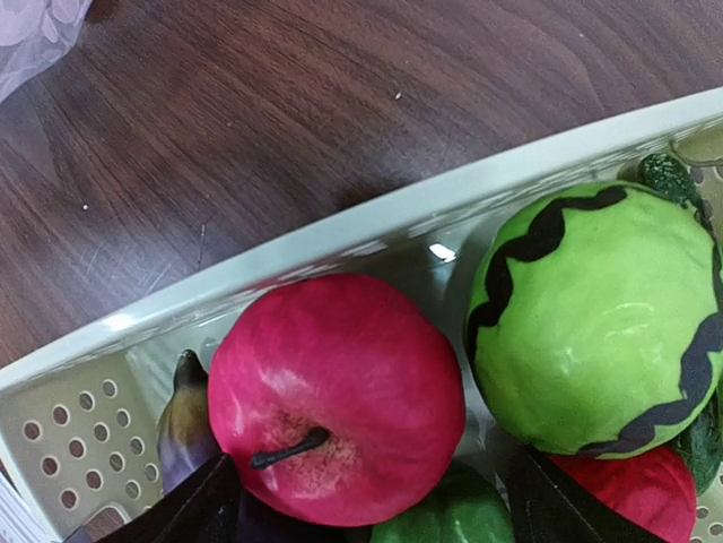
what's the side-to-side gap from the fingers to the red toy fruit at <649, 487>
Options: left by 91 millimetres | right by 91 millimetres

right by 91 millimetres

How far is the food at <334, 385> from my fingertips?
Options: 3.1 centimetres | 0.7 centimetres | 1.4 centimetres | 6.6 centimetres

3.1 centimetres

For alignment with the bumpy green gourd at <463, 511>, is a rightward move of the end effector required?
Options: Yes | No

Yes

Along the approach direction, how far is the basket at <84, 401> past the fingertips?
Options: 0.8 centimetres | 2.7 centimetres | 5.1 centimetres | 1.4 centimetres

2.7 centimetres

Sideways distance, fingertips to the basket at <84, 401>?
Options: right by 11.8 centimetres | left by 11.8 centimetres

left by 11.8 centimetres

